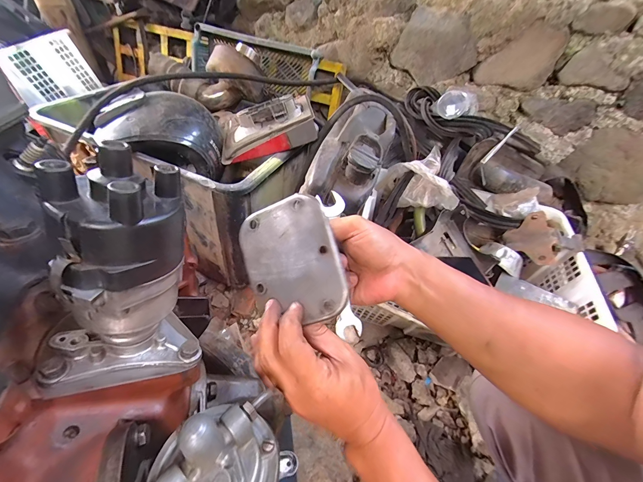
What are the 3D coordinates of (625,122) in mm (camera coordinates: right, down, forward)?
(723, -283, 705)

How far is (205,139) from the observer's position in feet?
2.211

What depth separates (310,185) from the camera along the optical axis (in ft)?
1.761

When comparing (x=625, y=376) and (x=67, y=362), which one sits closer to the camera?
(x=67, y=362)

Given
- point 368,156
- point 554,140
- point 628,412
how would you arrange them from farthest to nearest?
point 554,140 → point 368,156 → point 628,412

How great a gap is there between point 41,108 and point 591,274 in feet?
4.123

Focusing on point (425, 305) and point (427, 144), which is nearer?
point (425, 305)

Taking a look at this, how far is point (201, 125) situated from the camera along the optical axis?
0.672m

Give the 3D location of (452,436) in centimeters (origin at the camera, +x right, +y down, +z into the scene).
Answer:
(26.8, 39.8, 60.3)

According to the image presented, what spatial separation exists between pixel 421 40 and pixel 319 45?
284 mm

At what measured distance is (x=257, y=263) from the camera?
0.282m

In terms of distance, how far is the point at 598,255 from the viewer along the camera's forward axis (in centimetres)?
79.9

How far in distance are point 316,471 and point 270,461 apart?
23.8 centimetres

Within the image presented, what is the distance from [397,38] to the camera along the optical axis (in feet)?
2.553

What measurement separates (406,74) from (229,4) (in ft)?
1.908

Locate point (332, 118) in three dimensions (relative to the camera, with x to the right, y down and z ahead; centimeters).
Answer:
(2.5, -27.1, 65.4)

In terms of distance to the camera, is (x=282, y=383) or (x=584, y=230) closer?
(x=282, y=383)

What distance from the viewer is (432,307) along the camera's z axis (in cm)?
27.6

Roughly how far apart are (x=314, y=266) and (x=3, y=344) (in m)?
0.217

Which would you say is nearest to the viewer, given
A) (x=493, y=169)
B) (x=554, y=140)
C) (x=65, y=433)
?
(x=65, y=433)

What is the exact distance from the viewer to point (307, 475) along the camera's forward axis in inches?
14.60

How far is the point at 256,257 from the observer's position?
28.2 centimetres

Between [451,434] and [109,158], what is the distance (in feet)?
2.404
